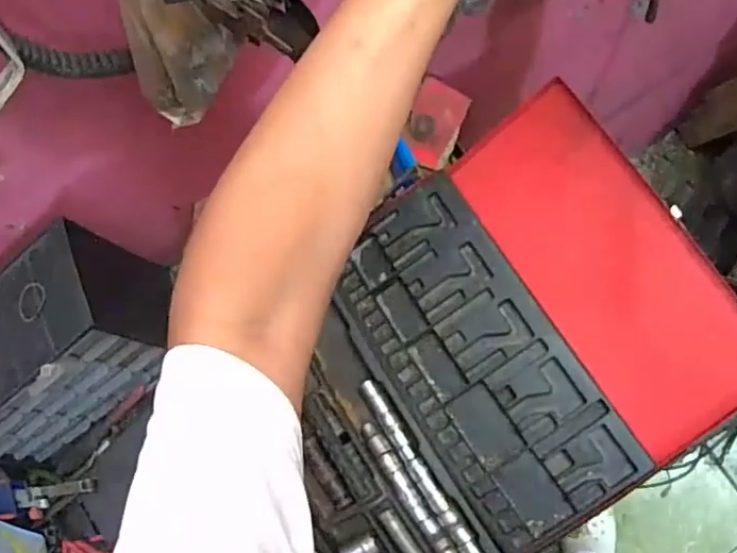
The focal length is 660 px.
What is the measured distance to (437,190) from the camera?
0.68m

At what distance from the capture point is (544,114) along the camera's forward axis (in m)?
0.65

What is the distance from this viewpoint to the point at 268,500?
26.0cm

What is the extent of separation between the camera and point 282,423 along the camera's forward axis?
28.2cm

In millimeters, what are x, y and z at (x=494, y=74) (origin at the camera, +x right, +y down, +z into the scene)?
(163, -268, 834)

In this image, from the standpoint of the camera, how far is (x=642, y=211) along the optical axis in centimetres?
59.3

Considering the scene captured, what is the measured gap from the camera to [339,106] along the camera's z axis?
30.7cm

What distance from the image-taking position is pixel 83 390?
2.181 feet

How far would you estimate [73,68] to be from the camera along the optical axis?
45.5cm

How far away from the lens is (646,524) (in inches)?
48.78

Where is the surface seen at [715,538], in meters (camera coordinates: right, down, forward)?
(0.689, 0.584, 1.174)
